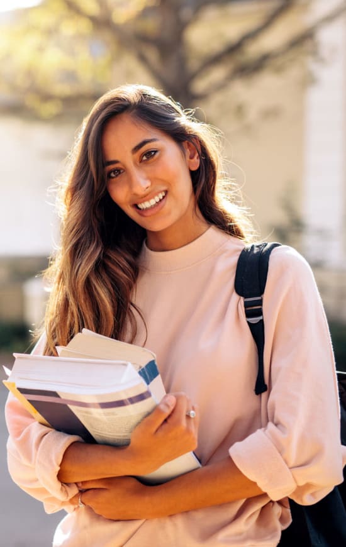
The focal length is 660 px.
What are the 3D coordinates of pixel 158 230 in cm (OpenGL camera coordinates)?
(-4, 13, -201)

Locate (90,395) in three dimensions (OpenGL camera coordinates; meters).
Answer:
(-0.17, -0.26, -1.39)

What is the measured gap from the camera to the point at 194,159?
2113 millimetres

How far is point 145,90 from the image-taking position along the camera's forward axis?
2.02 m

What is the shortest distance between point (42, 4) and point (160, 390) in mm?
6234

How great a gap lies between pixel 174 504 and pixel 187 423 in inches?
10.3

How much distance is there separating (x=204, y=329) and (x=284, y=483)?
0.44 m

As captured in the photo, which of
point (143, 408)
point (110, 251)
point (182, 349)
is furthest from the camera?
point (110, 251)

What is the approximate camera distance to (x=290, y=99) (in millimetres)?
9773

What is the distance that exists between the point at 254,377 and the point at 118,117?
0.85 meters

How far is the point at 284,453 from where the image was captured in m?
1.54

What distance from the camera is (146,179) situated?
1928 millimetres

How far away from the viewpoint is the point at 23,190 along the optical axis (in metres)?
11.3

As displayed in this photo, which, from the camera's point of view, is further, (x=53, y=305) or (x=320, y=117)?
(x=320, y=117)

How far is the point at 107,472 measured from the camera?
162cm

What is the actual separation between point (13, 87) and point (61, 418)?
20.4ft

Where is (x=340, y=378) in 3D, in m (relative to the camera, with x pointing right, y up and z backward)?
(0.46, -0.29, -1.83)

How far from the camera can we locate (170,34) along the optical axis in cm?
676

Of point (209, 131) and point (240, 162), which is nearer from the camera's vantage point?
point (209, 131)

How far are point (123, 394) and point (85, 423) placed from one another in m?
0.29

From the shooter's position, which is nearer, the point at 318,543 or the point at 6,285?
the point at 318,543

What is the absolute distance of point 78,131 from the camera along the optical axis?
250 centimetres

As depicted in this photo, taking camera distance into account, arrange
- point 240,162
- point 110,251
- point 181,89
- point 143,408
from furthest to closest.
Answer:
point 240,162 → point 181,89 → point 110,251 → point 143,408
